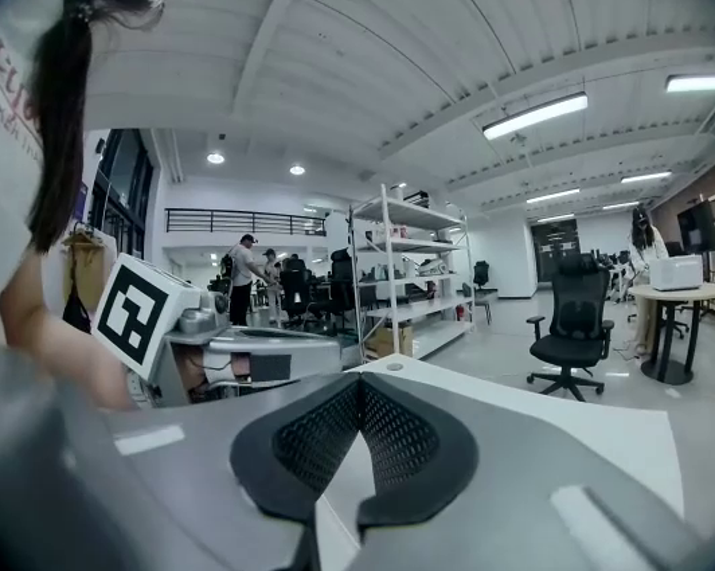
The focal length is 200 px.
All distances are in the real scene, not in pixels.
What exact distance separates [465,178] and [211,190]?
6.835 meters

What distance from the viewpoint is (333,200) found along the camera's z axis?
745.8 centimetres

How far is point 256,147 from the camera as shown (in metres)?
4.180

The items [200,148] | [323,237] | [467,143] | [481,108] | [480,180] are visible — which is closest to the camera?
[481,108]

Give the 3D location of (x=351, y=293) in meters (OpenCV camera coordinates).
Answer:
(-0.065, 0.086, 2.156)

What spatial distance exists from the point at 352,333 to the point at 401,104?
2442mm

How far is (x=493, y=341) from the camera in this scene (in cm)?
220.3

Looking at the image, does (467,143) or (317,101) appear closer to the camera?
(317,101)

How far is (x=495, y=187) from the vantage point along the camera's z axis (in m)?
3.279

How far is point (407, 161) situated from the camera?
259.2cm

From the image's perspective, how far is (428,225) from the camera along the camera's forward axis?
102.03 inches

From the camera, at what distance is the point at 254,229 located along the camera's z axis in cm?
607.6

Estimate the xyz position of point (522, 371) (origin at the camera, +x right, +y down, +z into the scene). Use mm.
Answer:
(1446, 775, 1413)

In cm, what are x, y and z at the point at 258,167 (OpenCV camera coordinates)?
(-288.9, -340.0, 508.1)

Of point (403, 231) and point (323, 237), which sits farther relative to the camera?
point (323, 237)

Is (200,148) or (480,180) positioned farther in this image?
(200,148)

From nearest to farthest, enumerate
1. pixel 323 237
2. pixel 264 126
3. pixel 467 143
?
1. pixel 264 126
2. pixel 467 143
3. pixel 323 237

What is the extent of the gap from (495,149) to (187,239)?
751.9 centimetres

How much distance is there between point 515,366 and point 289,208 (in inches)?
286.98

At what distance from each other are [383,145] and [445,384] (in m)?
2.644

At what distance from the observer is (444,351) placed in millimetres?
2202

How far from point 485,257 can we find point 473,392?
5.737 meters

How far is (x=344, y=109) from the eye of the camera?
1.560 metres
